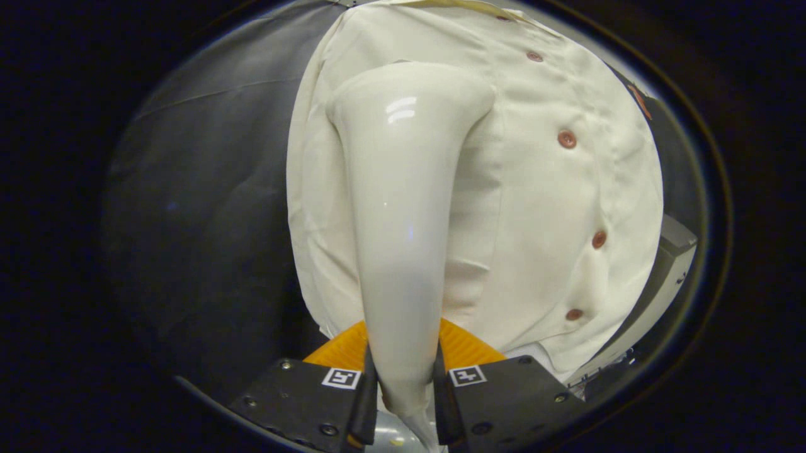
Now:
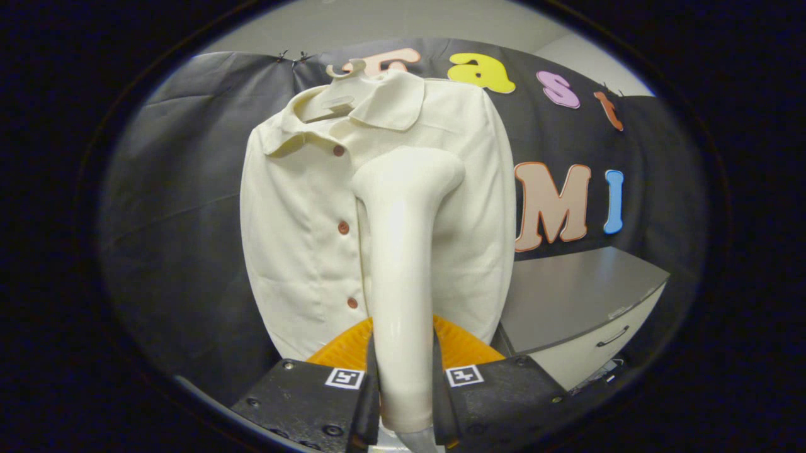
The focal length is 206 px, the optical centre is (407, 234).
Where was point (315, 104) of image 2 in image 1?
out of view
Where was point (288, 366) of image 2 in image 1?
on the gripper
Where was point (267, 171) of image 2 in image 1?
[394, 11]
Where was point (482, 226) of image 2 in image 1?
moved
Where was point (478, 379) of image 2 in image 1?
on the gripper
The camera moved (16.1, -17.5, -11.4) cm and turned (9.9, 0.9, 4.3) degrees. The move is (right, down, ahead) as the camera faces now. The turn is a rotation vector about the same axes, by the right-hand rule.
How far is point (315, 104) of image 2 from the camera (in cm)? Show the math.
In image 1: out of view, so can't triangulate
Depth by eye ≈ 22.6 cm
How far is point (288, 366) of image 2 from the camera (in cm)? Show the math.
In image 1: it moves with the camera, so can't triangulate
Depth by eye ≈ 5.8 cm
